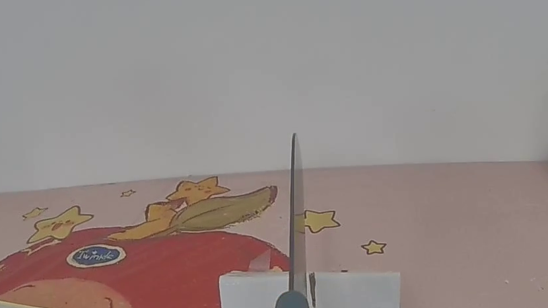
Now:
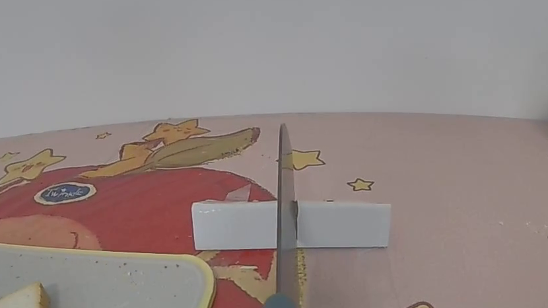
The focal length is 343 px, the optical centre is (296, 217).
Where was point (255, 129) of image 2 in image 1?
[272, 187]
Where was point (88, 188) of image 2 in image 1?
[118, 251]
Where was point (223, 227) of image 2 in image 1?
[248, 296]
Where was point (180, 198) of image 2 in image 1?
[206, 265]
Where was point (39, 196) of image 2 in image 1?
[71, 258]
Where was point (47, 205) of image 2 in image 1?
[80, 268]
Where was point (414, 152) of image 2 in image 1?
[425, 208]
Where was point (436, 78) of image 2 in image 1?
[444, 129]
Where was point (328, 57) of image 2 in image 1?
[339, 115]
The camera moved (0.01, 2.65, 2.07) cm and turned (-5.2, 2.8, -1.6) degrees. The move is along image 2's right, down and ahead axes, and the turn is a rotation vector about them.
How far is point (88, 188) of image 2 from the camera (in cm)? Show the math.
Same point in image 1: (118, 251)
Lens distortion: too large to triangulate
Depth ≈ 27.7 cm
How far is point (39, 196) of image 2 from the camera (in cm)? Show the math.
Same point in image 1: (71, 258)
Lens distortion: too large to triangulate
Depth ≈ 26.9 cm
